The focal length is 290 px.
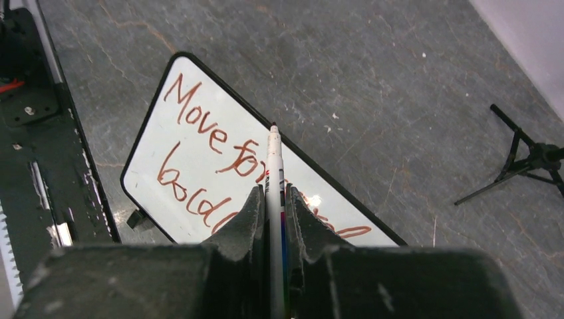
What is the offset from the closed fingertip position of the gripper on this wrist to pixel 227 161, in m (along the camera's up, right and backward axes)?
(0.016, -0.052, -0.143)

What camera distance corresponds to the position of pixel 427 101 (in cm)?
46.9

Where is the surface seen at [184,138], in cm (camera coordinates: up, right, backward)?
(2.3, -10.3, -30.8)

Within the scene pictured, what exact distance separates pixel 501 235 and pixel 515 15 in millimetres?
382

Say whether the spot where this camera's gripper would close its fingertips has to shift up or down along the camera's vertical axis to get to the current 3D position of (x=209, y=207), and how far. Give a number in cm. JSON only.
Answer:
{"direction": "down", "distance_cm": 3.6}

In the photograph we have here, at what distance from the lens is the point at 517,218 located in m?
0.42

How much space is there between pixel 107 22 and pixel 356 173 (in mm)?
469

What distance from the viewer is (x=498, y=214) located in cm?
42.4

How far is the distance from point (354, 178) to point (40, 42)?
52.6 centimetres

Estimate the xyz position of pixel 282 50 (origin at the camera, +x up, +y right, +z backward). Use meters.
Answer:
(0.182, 0.003, -0.475)

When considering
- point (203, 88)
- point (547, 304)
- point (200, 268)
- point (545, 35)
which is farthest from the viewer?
point (545, 35)

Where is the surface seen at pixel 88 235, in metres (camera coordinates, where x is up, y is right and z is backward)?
(-0.100, -0.255, -0.378)

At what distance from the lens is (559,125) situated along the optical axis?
1.554 ft

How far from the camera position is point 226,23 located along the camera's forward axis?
0.48 meters

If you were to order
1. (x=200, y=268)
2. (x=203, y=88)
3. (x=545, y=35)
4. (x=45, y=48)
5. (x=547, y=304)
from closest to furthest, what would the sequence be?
(x=200, y=268) < (x=203, y=88) < (x=547, y=304) < (x=45, y=48) < (x=545, y=35)

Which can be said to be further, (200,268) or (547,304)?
(547,304)

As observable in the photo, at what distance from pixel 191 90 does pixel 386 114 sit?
1.011ft

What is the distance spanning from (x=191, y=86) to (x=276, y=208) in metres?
0.22

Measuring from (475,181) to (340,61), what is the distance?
0.928ft

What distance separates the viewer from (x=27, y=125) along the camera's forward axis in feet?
1.34

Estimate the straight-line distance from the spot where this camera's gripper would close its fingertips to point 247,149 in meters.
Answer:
0.14

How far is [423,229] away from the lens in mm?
411

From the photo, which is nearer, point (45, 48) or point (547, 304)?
point (547, 304)

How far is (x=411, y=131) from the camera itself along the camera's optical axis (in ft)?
1.48

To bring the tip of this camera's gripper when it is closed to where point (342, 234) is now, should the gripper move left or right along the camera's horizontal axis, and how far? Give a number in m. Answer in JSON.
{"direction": "right", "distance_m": 0.059}

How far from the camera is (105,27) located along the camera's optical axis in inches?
18.31

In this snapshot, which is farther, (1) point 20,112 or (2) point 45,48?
(2) point 45,48
